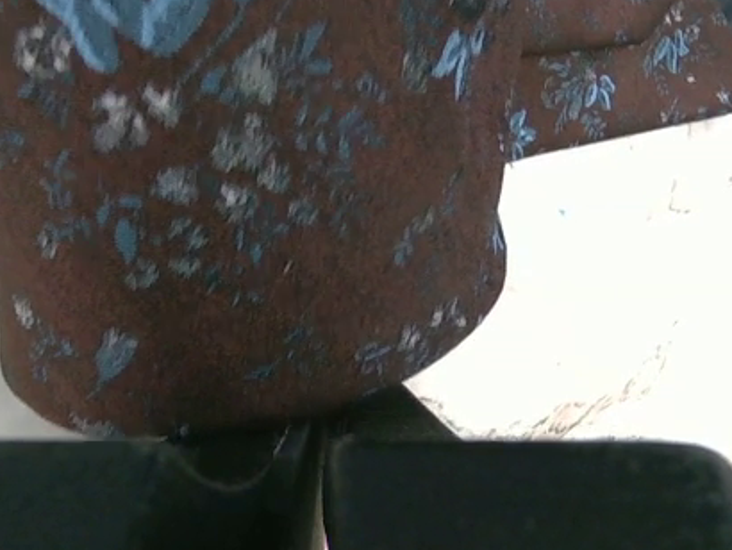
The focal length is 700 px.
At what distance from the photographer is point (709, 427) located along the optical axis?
0.866 ft

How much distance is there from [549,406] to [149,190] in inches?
6.33

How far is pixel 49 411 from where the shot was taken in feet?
0.260

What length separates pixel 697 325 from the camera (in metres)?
0.249

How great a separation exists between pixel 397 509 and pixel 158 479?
0.54 inches

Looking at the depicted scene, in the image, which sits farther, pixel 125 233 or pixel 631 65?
pixel 631 65

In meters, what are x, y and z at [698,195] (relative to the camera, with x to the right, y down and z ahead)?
(0.114, -0.027, 0.238)

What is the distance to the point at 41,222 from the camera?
0.072m

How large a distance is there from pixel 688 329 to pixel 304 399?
20.1cm

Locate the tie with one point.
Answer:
(234,156)

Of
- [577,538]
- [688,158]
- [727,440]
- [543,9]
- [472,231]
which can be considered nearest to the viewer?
[577,538]

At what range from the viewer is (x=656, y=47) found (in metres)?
0.196

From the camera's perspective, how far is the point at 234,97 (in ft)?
0.230

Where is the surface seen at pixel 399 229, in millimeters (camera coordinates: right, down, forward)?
(4, -6, 84)

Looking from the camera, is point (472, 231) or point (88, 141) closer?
point (88, 141)

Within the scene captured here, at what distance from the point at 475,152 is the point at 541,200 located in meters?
0.108

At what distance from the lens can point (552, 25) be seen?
167 mm

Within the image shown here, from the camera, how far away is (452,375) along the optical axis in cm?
18.1
